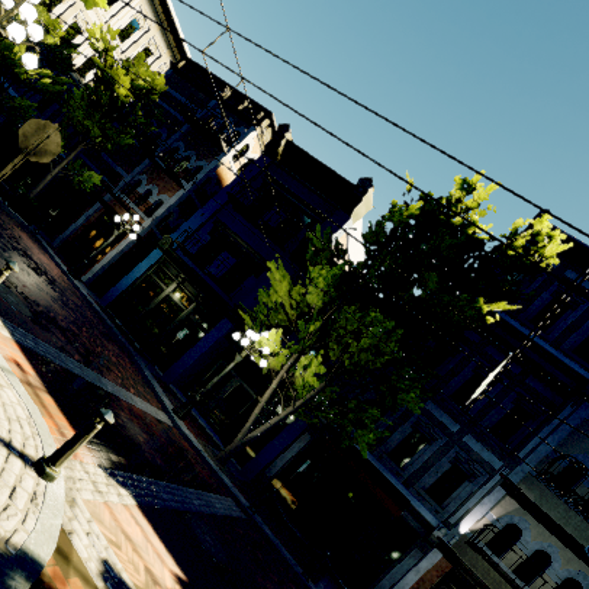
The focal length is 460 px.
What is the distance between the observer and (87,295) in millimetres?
17867

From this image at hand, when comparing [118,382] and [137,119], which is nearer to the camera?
[118,382]

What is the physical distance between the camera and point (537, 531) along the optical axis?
47.0ft

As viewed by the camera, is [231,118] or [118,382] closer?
[118,382]

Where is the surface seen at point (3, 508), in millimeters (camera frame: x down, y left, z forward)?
(1638, 2236, 3109)

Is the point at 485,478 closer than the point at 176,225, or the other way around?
the point at 485,478

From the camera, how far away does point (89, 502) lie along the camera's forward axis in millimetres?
4465

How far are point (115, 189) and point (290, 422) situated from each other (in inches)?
587

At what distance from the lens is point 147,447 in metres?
8.13

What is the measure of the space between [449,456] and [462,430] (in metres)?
0.96

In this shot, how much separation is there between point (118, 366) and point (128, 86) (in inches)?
454

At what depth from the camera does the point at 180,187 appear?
22.7m

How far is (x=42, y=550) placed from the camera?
3.09 m

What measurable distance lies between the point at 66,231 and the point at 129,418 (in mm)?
16852

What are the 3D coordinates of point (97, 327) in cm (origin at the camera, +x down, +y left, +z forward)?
(110, 655, 1464)

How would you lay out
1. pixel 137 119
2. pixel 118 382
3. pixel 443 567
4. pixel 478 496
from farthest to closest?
1. pixel 137 119
2. pixel 478 496
3. pixel 443 567
4. pixel 118 382

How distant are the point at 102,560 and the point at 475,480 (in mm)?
14085

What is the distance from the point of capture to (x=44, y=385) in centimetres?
607

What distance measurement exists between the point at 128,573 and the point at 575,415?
15.6 meters

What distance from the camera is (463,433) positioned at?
51.5 feet

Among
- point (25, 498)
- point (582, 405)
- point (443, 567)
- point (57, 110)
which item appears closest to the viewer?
point (25, 498)

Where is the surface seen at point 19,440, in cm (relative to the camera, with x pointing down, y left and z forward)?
(145, 275, 416)

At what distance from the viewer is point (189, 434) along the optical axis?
40.9 feet
